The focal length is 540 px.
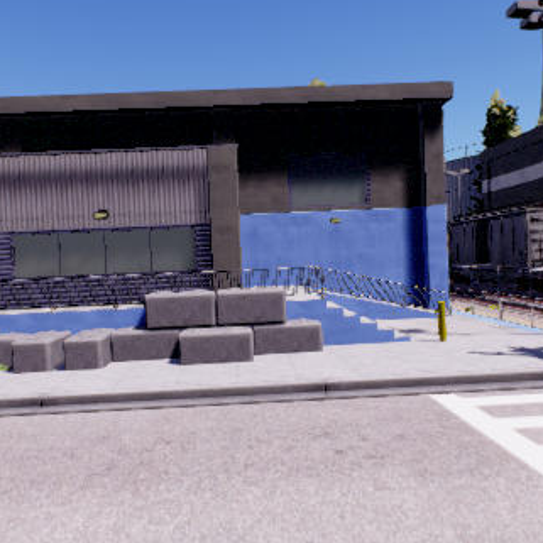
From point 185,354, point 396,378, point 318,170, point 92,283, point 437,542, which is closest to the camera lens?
point 437,542

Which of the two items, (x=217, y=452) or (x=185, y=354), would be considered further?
(x=185, y=354)

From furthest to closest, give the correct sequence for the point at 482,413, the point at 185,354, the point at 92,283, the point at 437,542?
the point at 92,283
the point at 185,354
the point at 482,413
the point at 437,542

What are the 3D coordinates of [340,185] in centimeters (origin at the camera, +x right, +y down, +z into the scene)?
(334, -421, 2661)

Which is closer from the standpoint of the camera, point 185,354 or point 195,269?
point 185,354

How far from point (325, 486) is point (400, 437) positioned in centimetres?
225

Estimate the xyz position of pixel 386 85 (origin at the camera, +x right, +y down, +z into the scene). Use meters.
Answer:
(5.32, -8.68, 25.52)

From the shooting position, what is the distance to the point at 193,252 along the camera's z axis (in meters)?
18.0

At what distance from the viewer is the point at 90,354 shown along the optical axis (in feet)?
46.0

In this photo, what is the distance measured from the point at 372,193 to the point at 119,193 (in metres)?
13.4

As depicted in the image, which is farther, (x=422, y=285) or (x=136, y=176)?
(x=422, y=285)

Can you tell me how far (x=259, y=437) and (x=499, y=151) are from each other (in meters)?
40.3

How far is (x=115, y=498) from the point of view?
268 inches

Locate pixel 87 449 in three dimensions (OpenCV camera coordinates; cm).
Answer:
(-301, 289, 868)

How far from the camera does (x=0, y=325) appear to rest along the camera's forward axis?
51.9 ft

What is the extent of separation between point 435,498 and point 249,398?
532 cm

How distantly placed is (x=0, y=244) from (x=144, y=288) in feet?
16.1

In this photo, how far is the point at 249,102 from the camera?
2513 centimetres

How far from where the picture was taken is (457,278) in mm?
40369

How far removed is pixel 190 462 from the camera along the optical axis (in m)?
7.94

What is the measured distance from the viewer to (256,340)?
50.3 ft

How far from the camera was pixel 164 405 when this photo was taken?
1099 cm

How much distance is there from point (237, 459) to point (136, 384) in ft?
15.7
